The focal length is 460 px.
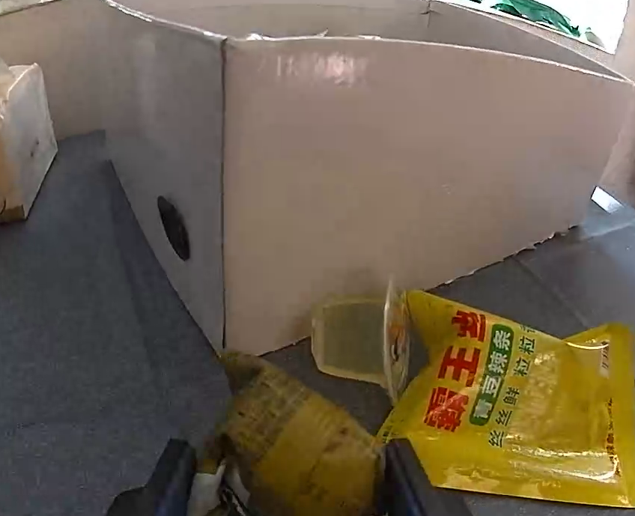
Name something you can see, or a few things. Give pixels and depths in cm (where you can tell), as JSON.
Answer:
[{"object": "open white cardboard box", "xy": [397, 165], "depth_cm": 15.2}, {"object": "olive-yellow crumpled snack packet", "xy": [299, 464], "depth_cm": 10.4}, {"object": "small clear jelly cup", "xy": [352, 341]}, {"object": "yellow snack pouch", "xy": [524, 412], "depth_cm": 15.1}]

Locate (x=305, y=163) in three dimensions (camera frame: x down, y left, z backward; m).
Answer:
(-0.027, 0.003, -0.131)

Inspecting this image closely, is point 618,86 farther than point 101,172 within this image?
No

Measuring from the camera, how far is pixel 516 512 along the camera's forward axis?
0.13 m

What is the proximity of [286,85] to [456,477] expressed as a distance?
13.3cm

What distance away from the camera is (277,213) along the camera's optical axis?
13.7 cm

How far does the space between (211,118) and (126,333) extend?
4.11 inches

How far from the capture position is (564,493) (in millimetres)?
139

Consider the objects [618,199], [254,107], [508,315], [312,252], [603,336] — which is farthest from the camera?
[618,199]

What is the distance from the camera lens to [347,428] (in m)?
0.11

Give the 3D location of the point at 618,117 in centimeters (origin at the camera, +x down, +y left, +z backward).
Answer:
(-9.7, -19.0, -23.9)

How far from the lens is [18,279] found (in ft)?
0.64

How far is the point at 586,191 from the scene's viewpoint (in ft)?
0.91

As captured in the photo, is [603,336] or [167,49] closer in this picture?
[167,49]

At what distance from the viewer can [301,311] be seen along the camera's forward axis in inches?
6.80

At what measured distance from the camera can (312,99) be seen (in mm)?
119

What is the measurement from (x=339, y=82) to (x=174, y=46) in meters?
0.05

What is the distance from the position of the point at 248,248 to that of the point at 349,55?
0.211ft
